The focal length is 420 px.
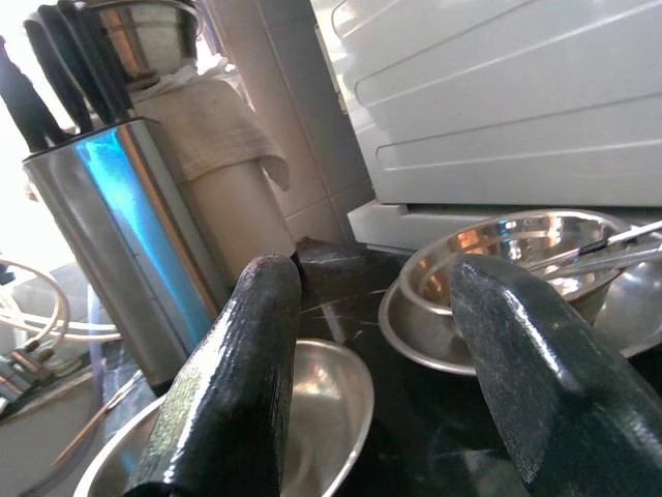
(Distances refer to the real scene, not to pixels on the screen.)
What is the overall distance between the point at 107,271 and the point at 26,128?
0.459 feet

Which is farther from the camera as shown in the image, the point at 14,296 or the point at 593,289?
the point at 14,296

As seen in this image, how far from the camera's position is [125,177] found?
0.354 metres

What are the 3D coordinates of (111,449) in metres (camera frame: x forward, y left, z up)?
(0.276, 0.146, -0.132)

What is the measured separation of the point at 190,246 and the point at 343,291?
17.5 centimetres

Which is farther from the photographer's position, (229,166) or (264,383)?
(229,166)

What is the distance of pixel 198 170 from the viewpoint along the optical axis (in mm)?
468

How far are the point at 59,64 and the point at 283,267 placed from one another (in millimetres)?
410

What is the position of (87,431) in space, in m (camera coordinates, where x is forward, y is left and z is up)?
(0.390, 0.229, -0.169)

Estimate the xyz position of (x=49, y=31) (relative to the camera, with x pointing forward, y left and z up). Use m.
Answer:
(0.355, 0.244, 0.191)

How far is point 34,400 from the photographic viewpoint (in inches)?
20.00

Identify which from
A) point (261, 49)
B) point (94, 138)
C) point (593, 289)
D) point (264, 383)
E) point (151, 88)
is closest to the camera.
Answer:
point (264, 383)

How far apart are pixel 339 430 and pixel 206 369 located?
21.1 centimetres

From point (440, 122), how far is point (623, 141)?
0.177 metres

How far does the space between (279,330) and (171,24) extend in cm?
50.2

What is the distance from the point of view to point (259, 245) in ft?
1.698

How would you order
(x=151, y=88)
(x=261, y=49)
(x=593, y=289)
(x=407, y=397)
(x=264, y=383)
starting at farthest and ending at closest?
(x=261, y=49), (x=151, y=88), (x=407, y=397), (x=593, y=289), (x=264, y=383)

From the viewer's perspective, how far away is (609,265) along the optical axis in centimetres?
22.5

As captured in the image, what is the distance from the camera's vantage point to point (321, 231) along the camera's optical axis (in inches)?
29.23

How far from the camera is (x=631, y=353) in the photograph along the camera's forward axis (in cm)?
20.8

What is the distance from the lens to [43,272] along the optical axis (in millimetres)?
442

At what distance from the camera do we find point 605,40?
0.275 meters

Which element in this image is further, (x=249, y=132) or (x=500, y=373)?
(x=249, y=132)
